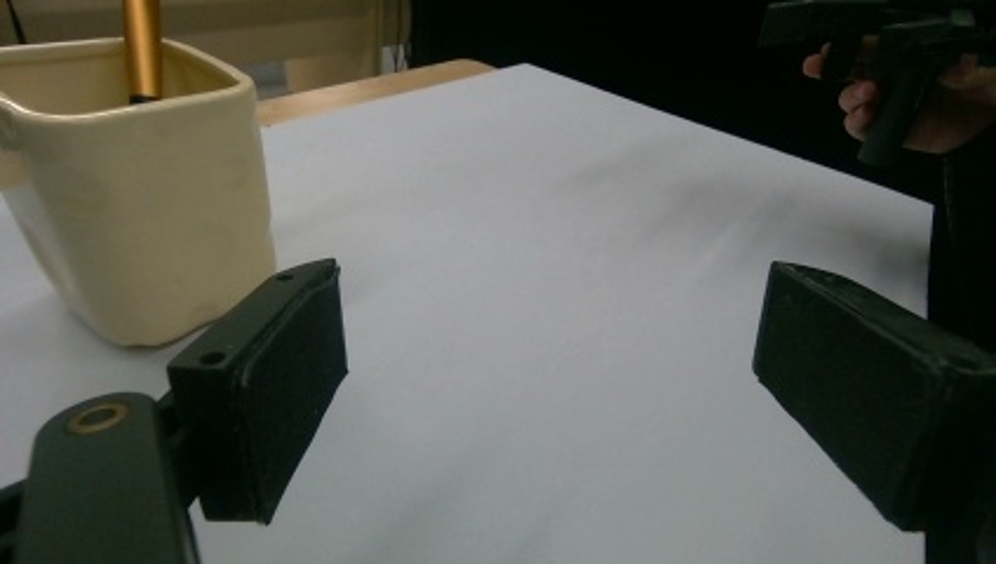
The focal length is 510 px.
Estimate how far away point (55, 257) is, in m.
0.20
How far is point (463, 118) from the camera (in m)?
0.51
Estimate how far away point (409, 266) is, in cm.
31.2
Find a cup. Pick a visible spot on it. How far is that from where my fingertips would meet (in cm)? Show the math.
Where the fingertips would meet: at (543, 291), depth ≈ 11.2 cm
Cup: at (132, 182), depth ≈ 18.3 cm
Forward = object depth - fingertip depth = 18.3 - 11.2 = 7.1 cm
Right of the fingertips ≈ -14.2 cm
Down from the fingertips ≈ -3.8 cm
Total distance = sqrt(forward^2 + right^2 + down^2) = sqrt(7.1^2 + (-14.2)^2 + (-3.8)^2) = 16.3 cm
